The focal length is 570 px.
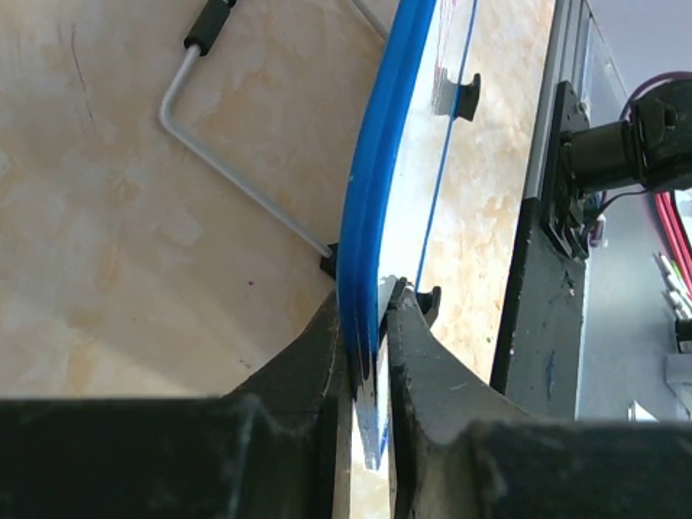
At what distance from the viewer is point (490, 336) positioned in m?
0.396

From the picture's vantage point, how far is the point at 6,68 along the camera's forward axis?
0.175m

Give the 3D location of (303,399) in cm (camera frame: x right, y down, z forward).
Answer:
(-0.6, 2.0, 8.4)

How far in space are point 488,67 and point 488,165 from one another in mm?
90

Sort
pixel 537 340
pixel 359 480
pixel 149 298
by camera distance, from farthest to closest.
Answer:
pixel 537 340 → pixel 359 480 → pixel 149 298

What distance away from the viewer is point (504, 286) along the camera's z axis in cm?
42.5

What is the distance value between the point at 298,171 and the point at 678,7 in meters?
0.670

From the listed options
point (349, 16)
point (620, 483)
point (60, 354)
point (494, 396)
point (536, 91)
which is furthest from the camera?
point (536, 91)

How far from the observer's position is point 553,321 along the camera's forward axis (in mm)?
473

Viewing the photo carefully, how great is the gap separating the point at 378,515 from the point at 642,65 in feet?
2.441

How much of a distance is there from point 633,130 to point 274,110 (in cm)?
36.1

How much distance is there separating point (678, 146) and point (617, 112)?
345 millimetres

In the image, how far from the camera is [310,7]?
0.290m

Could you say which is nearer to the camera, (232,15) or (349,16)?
(232,15)

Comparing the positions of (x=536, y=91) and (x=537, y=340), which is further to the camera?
(x=536, y=91)

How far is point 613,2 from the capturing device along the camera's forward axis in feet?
2.299

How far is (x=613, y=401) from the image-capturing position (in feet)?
1.861

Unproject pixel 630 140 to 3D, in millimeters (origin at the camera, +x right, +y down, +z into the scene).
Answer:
(249, -104, 480)

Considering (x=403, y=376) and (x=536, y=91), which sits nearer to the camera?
(x=403, y=376)

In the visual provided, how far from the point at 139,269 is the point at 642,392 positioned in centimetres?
62.9

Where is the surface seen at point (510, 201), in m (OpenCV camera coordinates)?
(0.134, -0.047, 0.453)

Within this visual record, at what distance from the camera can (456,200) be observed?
0.384 meters

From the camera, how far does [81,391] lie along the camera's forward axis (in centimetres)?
18.2
